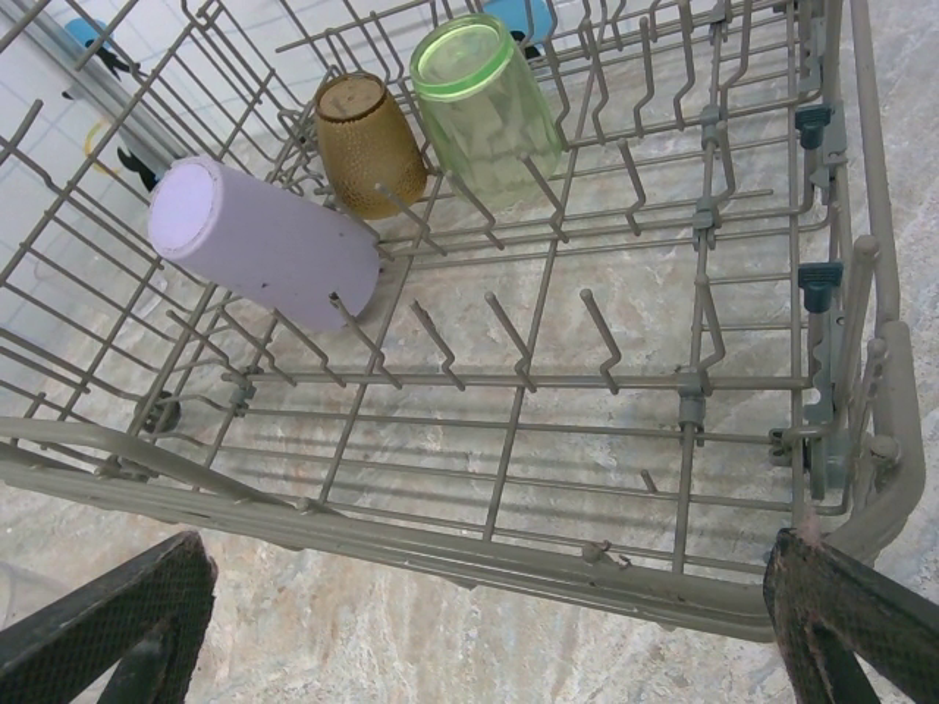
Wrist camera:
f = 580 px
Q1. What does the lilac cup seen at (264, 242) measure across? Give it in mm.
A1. Approximately 70 millimeters.

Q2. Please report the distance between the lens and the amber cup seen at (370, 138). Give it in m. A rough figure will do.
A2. 0.38 meters or so.

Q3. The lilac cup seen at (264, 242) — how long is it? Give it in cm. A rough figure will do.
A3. Around 15 centimeters long.

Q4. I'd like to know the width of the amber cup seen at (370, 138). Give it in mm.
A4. Somewhere near 65 millimeters.

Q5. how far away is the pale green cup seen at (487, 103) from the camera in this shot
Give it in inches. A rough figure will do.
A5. 13 inches from the camera.

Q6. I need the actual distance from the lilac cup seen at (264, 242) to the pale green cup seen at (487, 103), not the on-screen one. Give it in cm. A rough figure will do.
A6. Estimated: 15 centimeters.

